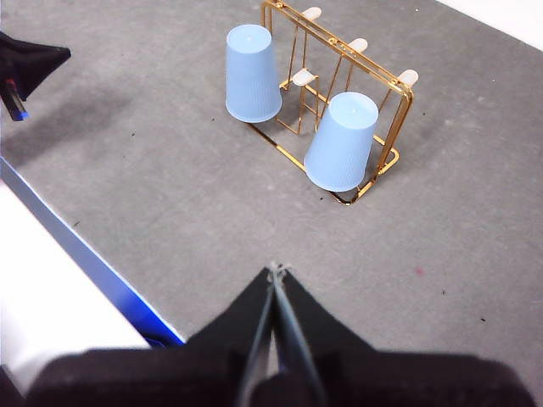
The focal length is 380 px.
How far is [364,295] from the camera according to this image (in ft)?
1.545

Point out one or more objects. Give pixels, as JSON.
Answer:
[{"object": "blue edge strip", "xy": [85, 253]}]

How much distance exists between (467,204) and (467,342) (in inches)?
7.39

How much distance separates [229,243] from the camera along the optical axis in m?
0.497

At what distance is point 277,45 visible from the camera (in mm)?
677

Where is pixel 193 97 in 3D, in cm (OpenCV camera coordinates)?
(-13.7, -16.9, 61.3)

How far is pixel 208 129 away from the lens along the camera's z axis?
584 mm

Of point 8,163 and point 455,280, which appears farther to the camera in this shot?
point 8,163

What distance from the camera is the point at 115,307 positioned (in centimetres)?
45.9

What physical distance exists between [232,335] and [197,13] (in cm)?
74.6

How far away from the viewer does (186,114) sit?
23.45 inches

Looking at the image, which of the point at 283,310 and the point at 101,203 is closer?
the point at 283,310

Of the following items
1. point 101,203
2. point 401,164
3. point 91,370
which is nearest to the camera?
point 91,370

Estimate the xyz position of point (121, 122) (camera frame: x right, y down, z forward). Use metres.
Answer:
(-0.237, -0.121, 0.583)

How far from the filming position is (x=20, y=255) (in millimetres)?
478

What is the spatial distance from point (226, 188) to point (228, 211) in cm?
3.6

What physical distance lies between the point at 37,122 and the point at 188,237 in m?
0.305

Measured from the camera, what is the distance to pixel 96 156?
552 millimetres
